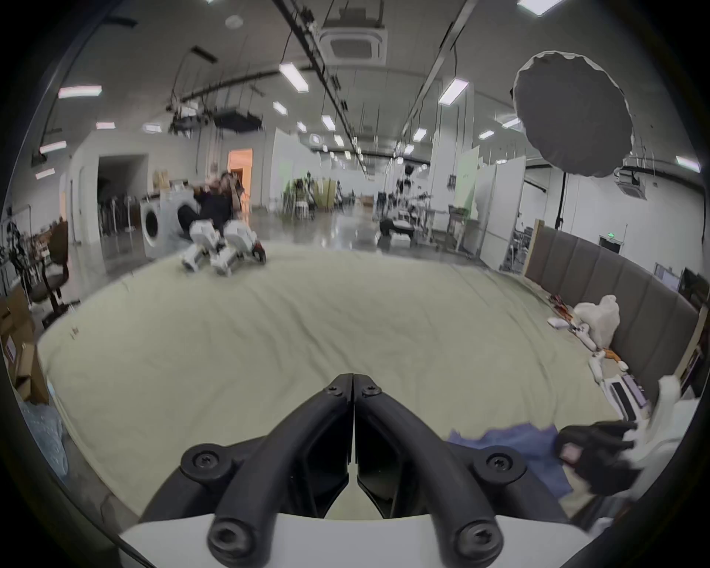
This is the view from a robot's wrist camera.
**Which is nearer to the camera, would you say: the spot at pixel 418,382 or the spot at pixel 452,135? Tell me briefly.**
It looks like the spot at pixel 418,382 is nearer.

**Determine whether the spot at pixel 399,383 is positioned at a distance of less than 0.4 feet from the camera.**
no

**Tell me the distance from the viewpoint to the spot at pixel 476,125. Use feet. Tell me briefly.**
Close to 14.8 feet.

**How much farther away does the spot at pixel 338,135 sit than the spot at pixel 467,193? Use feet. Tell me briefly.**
Just about 8.9 feet.

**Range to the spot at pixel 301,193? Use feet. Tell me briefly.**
The camera is 19.1 feet from the spot at pixel 301,193.

